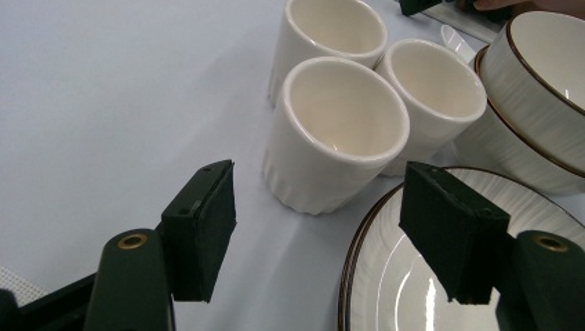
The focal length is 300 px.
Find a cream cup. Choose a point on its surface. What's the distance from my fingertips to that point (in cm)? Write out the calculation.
Where the fingertips would meet: pixel (318, 185), depth ≈ 11.4 cm
Cream cup: pixel (338, 137), depth ≈ 19.2 cm
Forward = object depth − fingertip depth = 19.2 − 11.4 = 7.8 cm
Right of the fingertips ≈ 2.0 cm
Down from the fingertips ≈ -2.6 cm
Straight-line distance = √(forward² + right² + down²) = √(7.8² + 2.0² + (-2.6)²) = 8.5 cm
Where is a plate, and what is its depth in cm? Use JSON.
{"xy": [392, 295], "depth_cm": 15.6}
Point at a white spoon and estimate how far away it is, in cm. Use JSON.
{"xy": [454, 40], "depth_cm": 28.7}
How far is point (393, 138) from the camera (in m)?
0.143
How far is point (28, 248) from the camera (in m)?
0.139
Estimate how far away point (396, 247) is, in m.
0.165
